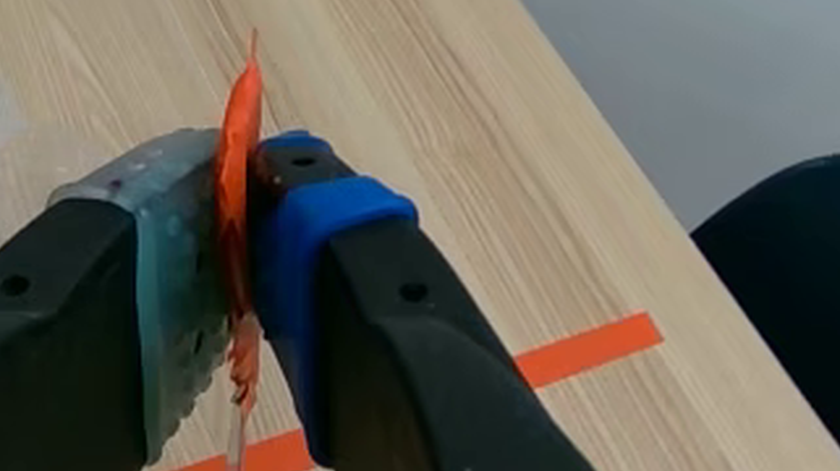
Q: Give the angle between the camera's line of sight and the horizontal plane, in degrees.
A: 51
